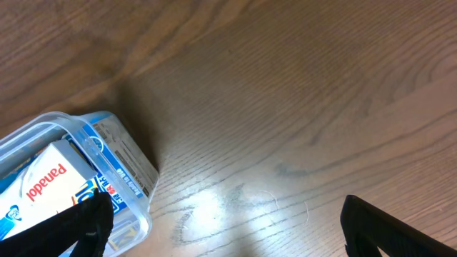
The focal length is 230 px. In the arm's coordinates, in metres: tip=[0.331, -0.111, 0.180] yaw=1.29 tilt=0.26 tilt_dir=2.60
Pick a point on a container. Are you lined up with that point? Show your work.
Container: at (97, 135)
Going straight down, the gripper lands at: (216, 127)
Offset right in the picture ≈ -0.106 m
Offset up in the picture ≈ 0.008 m (measured parallel to the ground, though from here the point appears below the landing spot)
Picture right, in the arm's axes = (cos(yaw), sin(yaw)) = (cos(1.29), sin(1.29)) = (0.277, 0.961)
Picture up, in the arm's axes = (-sin(yaw), cos(yaw)) = (-0.961, 0.277)
Move = offset right × picture right + offset up × picture up = -0.106 × (0.277, 0.961) + 0.008 × (-0.961, 0.277) = (-0.037, -0.100) m
Target = tip + move = (0.331, -0.111) + (-0.037, -0.100) = (0.294, -0.211) m
Distance to move = √((-0.037)² + (-0.100)²) = 0.107 m
Lined up (within 0.02 m)? 0.107 ≥ 0.02, so no
